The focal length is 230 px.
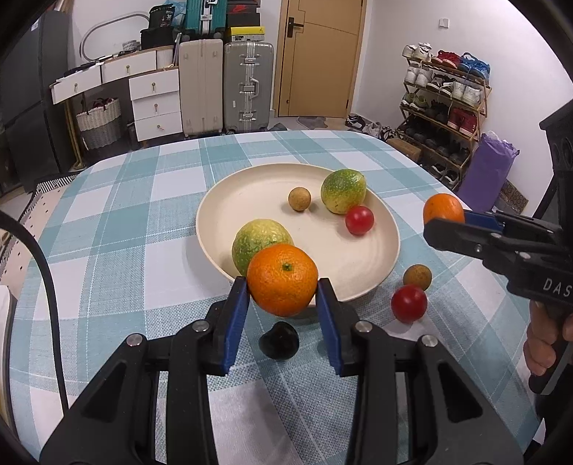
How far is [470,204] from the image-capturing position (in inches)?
54.93

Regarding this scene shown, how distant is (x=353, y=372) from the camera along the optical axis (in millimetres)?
60

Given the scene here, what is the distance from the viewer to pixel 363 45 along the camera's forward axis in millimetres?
1961

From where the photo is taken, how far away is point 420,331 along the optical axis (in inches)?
7.52

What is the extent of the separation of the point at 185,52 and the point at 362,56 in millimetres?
2147

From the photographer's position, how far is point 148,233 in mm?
253

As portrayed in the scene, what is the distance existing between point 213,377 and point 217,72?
1.824m

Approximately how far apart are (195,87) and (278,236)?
1736 mm

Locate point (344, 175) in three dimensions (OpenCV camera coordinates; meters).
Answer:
(0.074, -0.072, 0.277)

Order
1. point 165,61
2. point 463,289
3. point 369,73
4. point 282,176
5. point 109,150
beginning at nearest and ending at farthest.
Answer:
point 463,289
point 282,176
point 165,61
point 109,150
point 369,73

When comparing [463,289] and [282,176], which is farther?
[282,176]

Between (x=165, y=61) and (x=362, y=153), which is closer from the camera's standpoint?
(x=362, y=153)

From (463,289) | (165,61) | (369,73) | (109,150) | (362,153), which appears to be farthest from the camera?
(369,73)

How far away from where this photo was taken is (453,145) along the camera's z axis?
1.487m

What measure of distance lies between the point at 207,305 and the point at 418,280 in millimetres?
219

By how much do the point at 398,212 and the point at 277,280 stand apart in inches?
12.07

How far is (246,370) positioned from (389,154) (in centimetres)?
57.1

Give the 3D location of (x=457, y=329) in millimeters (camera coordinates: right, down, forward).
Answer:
(200, 115, 188)

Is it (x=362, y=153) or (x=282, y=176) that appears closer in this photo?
(x=282, y=176)

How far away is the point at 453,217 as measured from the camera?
11.8 cm

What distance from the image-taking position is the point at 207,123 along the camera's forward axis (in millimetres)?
1597

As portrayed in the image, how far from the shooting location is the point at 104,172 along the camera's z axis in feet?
1.146

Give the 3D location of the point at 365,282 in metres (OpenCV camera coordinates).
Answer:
(0.082, 0.052, 0.220)
